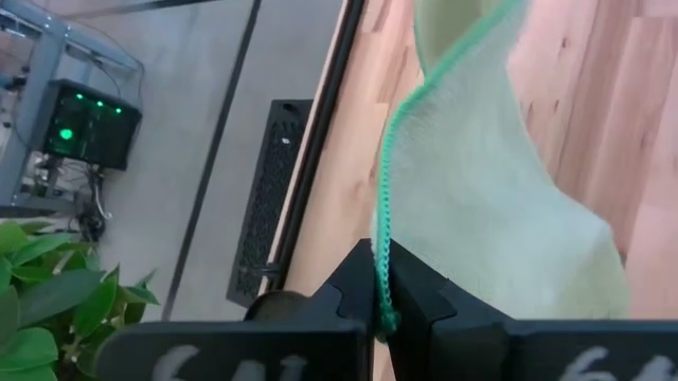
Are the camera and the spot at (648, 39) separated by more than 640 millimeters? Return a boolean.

false

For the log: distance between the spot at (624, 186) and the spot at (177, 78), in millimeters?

approx. 2568 millimeters

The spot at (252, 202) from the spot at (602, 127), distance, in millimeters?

approx. 818 millimeters

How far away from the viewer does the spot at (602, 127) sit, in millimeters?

approx. 371 millimeters

